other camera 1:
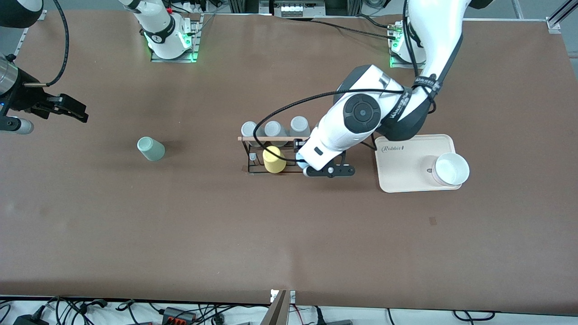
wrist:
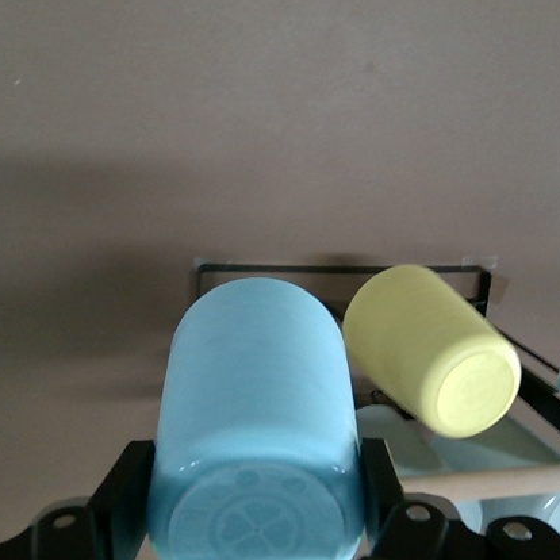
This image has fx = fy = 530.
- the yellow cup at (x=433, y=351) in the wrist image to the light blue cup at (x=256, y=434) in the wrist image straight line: 16.8 cm
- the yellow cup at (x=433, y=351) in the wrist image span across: 7.2 cm
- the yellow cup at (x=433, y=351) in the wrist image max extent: 10.9 cm
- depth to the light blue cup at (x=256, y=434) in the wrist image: 13.6 cm
